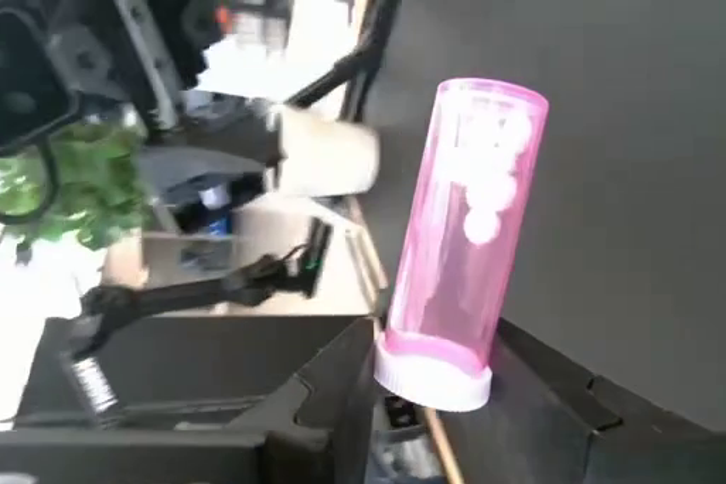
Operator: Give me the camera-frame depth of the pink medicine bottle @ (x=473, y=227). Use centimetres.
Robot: 8.7
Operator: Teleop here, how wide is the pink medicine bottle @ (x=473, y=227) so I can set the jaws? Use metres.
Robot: 0.022
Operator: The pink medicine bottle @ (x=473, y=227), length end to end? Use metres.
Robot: 0.063
